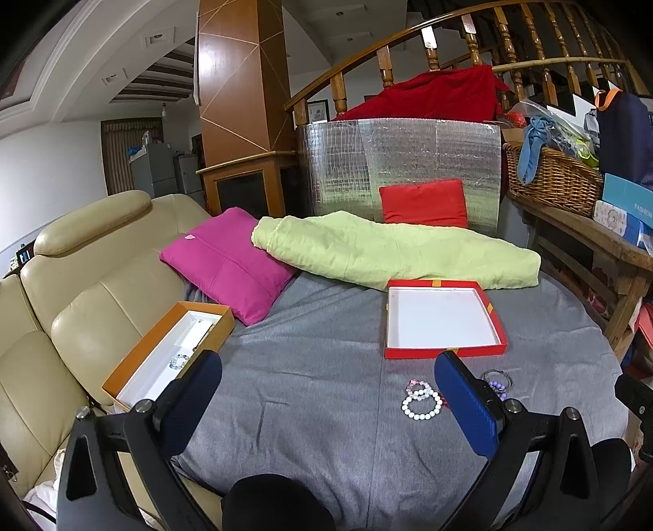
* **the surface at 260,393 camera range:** 43.2 centimetres.
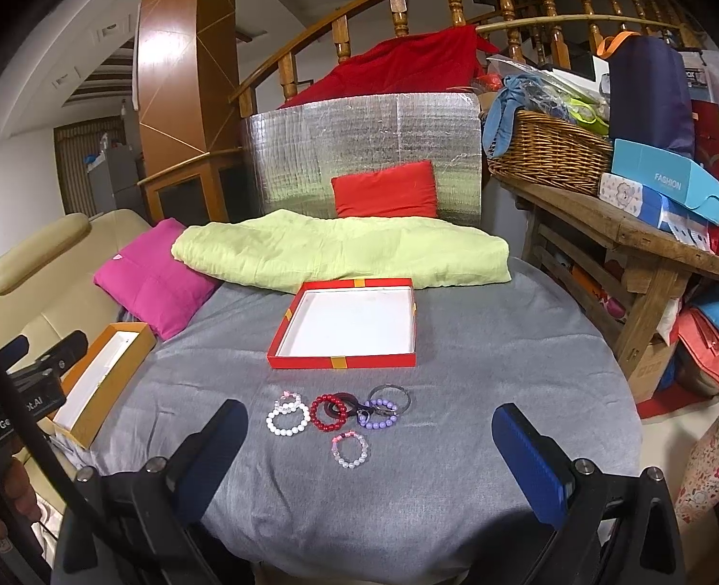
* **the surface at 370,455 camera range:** 34.2 centimetres.
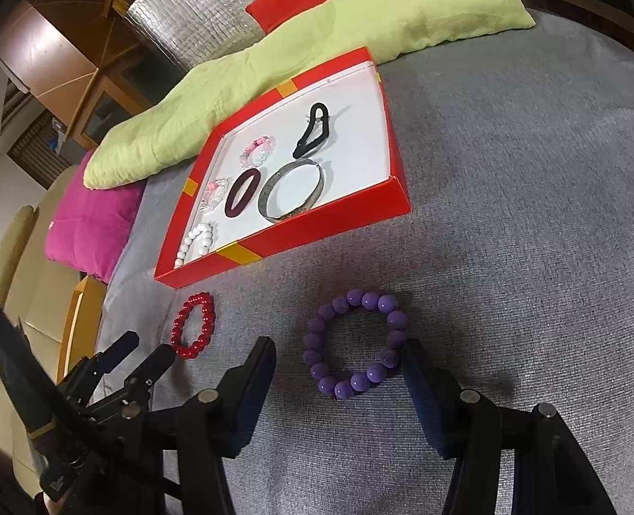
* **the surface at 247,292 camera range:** 20.4 centimetres.
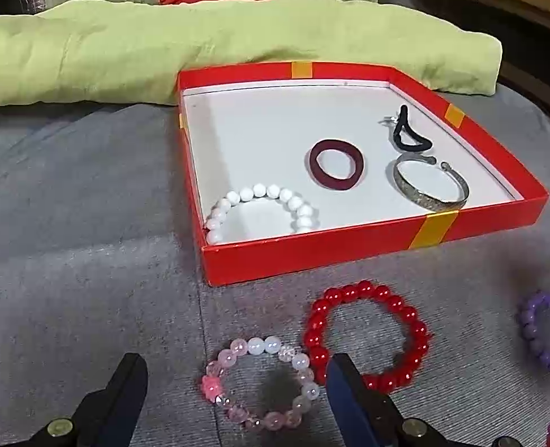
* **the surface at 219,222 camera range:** 20.3 centimetres.
